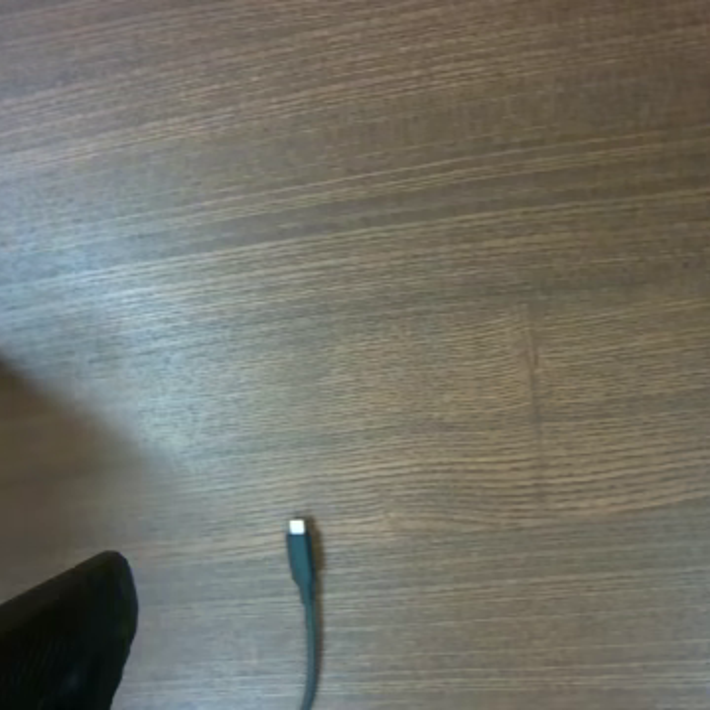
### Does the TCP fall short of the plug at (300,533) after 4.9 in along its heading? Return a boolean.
true

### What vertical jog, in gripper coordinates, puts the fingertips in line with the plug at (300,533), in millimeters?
135 mm down

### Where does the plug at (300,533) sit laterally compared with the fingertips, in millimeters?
72 mm left

